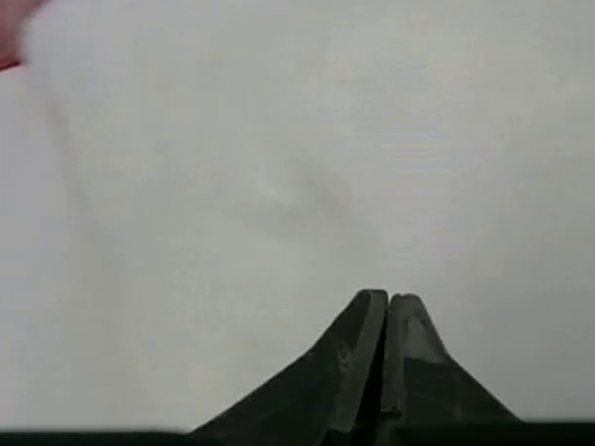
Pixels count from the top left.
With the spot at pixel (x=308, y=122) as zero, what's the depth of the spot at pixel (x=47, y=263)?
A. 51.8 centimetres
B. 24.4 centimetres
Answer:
B. 24.4 centimetres
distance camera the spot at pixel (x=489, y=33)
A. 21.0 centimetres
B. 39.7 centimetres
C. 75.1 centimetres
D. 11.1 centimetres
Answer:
A. 21.0 centimetres
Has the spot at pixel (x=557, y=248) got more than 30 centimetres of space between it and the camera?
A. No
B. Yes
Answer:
A. No
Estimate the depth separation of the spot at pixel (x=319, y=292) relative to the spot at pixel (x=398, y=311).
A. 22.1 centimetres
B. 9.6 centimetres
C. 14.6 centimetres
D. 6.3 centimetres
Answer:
B. 9.6 centimetres
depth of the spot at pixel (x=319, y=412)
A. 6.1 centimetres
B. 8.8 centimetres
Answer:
B. 8.8 centimetres
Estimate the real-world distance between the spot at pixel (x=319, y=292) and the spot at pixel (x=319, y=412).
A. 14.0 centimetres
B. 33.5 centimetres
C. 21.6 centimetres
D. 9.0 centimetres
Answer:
A. 14.0 centimetres
